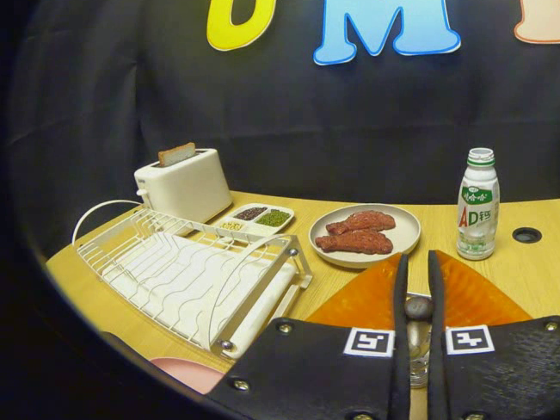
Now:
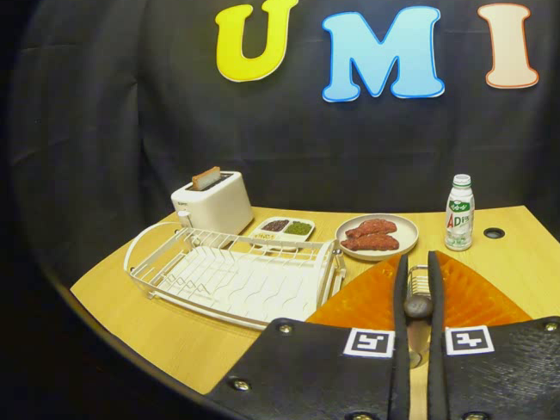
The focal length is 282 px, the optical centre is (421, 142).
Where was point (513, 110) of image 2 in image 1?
[550, 71]
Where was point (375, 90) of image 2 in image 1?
[374, 48]
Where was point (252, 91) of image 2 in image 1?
[240, 60]
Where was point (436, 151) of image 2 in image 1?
[452, 124]
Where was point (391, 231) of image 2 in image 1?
[387, 228]
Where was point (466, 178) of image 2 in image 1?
[487, 153]
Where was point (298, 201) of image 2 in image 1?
[284, 186]
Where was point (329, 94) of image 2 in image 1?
[320, 56]
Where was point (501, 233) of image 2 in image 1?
[536, 235]
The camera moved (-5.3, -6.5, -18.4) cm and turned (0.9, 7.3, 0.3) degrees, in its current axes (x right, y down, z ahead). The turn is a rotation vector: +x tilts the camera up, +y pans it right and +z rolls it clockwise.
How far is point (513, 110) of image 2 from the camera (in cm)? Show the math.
In image 1: (550, 71)
Lens distortion: too large to triangulate
Depth ≈ 78.5 cm
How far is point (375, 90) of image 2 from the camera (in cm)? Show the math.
In image 1: (374, 48)
Lens distortion: too large to triangulate
Depth ≈ 76.3 cm
